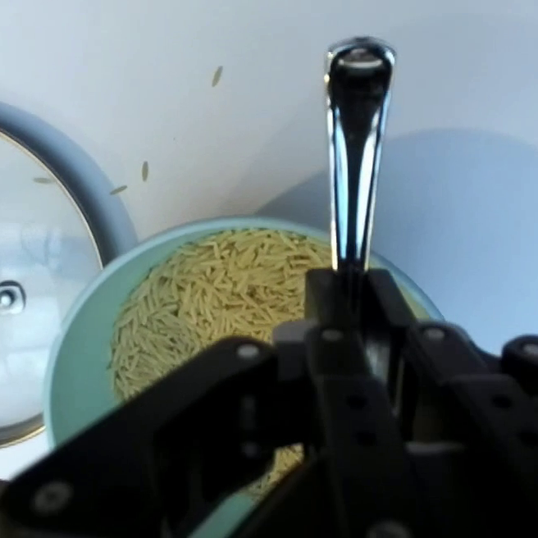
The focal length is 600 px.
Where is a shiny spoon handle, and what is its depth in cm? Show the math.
Position in the image: (361, 56)
Edges: (338, 270), (363, 37)
Size in the image = sqrt((363 - 338)**2 + (270 - 37)**2) = 234 px
Physical size ~ 6.2 cm
Depth = focal length * physical size / size in the image = 600 * 6.2 / 234 = 15.9 cm
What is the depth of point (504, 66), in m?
0.24
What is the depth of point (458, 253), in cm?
26.2
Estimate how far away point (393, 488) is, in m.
0.08
